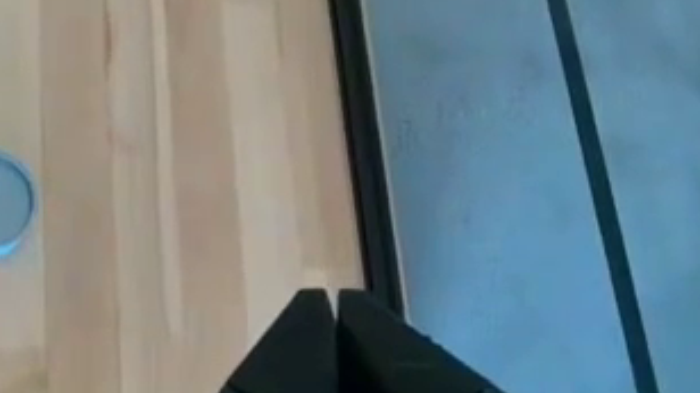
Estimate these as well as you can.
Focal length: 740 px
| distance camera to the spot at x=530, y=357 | 1751 mm. |
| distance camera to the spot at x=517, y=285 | 1787 mm. |
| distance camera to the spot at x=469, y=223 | 1765 mm. |
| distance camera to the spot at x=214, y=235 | 530 mm. |
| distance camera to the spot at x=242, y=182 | 553 mm. |
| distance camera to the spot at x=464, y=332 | 1674 mm. |
